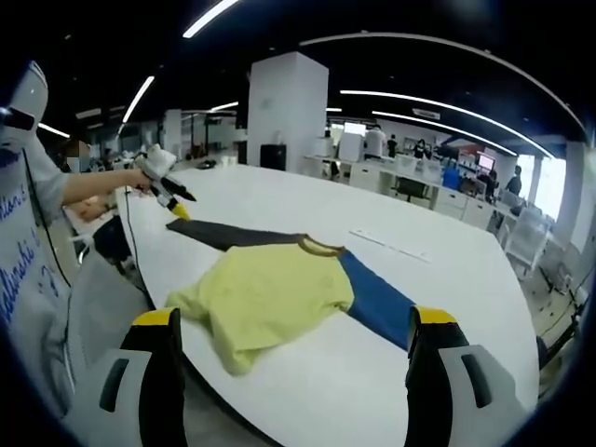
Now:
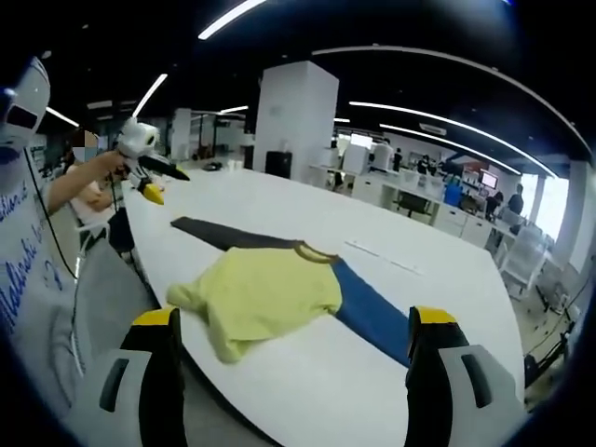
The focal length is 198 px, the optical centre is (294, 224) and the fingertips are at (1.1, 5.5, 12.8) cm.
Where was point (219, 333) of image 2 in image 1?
[224, 343]
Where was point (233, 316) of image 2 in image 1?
[238, 323]
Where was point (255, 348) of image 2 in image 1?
[264, 357]
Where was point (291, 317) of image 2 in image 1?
[300, 318]
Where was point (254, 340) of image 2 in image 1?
[263, 348]
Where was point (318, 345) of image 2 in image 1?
[331, 346]
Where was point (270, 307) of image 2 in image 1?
[277, 310]
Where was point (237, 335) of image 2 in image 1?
[243, 345]
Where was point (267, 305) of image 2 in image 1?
[274, 308]
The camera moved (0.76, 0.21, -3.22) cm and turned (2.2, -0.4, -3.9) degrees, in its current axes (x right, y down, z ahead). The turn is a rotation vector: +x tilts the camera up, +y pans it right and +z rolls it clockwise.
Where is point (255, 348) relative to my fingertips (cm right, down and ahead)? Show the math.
In image 1: (264, 357)
Lens distortion: noticeable, but triangulation still works here
Corrected for the turn = (264, 357) rotated by (-2.2, 0.4, 3.9) degrees = (255, 366)
Disparity in y = 366 − 348 = 18 px
Pixels from centre = 366 − 224 = 142 px
Depth = (focal length × move down − pixels from centre × move ahead) ÷ disparity = (198 × 0.21 − 142 × (-3.22)) ÷ 18 = (41.58 − (-457.24)) ÷ 18 = 498.82 ÷ 18 = 27.7 cm
Right of the camera ≈ -6.4 cm
Down from the camera ≈ 20.6 cm
From the fingertips = (right, down, depth) − fingertips = (-6.4, 20.6, 27.7) − (1.1, 5.5, 12.8) = (-7.5, 15.1, 14.9) cm
Would the fingertips close on that exact spot? no
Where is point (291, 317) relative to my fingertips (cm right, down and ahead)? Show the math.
In image 1: (300, 318)
Lens distortion: small
Corrected for the turn = (300, 318) rotated by (-2.2, 0.4, 3.9) degrees = (295, 328)
Disparity in y = 328 − 317 = 11 px
Pixels from centre = 328 − 224 = 104 px
Depth = (focal length × move down − pixels from centre × move ahead) ÷ disparity = (198 × 0.21 − 104 × (-3.22)) ÷ 11 = (41.58 − (-334.88)) ÷ 11 = 376.46 ÷ 11 = 34.2 cm
Right of the camera ≈ -0.7 cm
Down from the camera ≈ 17.3 cm
From the fingertips = (right, down, depth) − fingertips = (-0.7, 17.3, 34.2) − (1.1, 5.5, 12.8) = (-1.8, 11.8, 21.4) cm
Would the fingertips close on that exact spot? no
